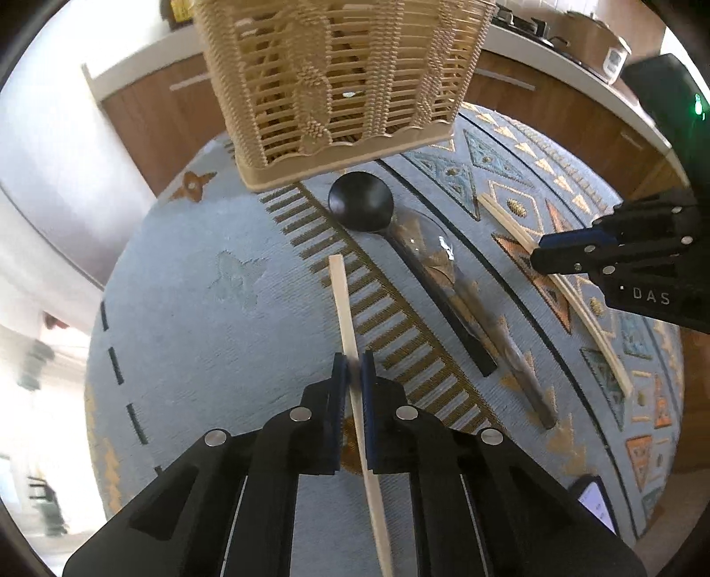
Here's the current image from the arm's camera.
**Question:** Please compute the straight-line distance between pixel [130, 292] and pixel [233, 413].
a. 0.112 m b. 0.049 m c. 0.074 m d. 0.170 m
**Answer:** a

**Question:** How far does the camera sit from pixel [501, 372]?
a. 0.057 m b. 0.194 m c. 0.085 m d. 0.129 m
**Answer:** d

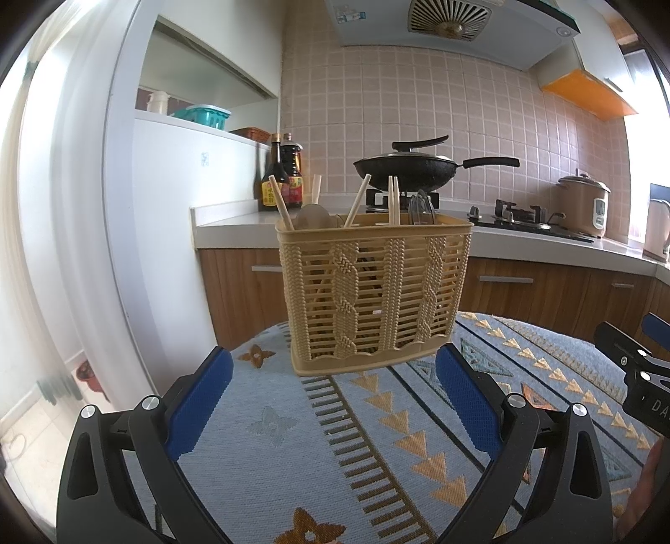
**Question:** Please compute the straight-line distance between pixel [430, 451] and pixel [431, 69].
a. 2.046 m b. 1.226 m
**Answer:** b

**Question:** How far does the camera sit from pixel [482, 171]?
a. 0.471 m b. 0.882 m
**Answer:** b

